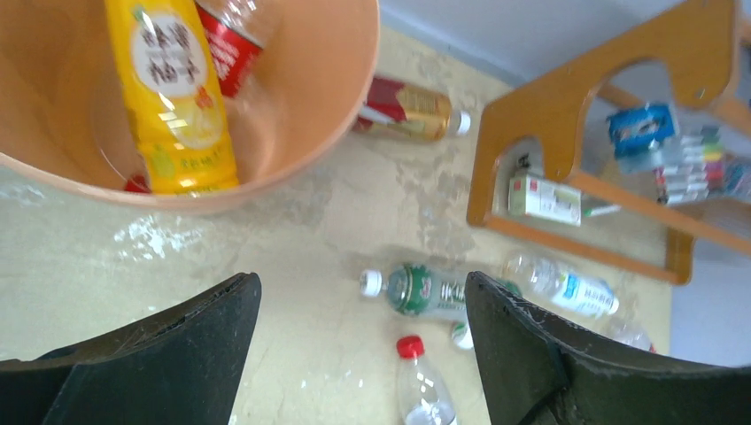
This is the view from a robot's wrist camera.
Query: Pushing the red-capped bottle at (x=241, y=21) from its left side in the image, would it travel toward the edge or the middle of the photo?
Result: The middle.
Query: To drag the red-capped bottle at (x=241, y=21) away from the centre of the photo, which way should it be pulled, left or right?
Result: Left.
